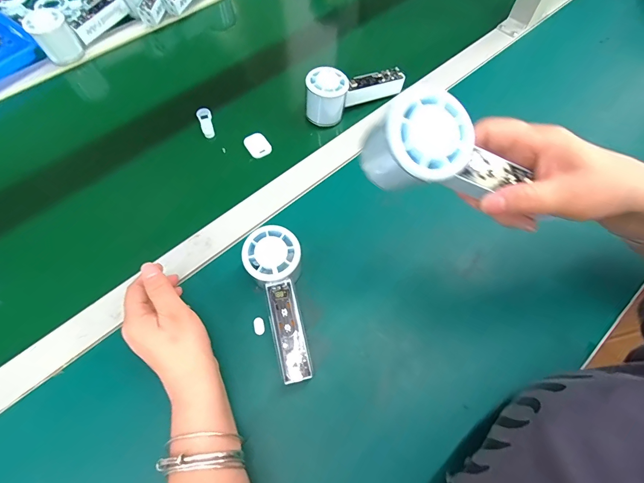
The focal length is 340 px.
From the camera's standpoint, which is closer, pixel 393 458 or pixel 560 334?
pixel 393 458

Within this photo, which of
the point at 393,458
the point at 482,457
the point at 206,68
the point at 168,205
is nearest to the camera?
the point at 482,457

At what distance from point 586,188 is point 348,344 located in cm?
25.1

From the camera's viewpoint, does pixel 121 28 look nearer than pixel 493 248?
No

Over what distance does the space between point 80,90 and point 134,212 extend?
256mm

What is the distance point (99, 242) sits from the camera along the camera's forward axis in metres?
0.525

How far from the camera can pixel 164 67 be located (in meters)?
0.651

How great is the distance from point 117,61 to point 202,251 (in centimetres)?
45.2

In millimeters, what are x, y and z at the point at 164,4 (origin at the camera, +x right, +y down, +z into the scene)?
(-272, -409, 585)

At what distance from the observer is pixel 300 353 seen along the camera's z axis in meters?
0.321

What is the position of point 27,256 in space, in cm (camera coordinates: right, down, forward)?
(-40.3, 2.0, 46.7)

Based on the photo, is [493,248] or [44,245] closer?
[493,248]

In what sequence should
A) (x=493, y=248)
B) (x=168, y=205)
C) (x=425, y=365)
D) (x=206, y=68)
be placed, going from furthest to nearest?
(x=206, y=68) → (x=168, y=205) → (x=493, y=248) → (x=425, y=365)

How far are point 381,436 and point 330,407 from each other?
2.20 inches

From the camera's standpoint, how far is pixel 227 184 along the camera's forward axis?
61.0cm

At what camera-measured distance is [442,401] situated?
34.0 cm

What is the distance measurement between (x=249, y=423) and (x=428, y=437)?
17.1 cm

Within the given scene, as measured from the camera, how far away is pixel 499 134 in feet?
0.796

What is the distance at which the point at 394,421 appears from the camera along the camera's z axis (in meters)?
0.339

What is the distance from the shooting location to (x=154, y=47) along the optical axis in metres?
0.624

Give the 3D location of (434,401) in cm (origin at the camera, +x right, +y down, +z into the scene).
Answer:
(11.2, 16.0, 34.2)

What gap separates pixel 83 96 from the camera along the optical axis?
1.993 feet

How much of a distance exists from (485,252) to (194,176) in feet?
1.545
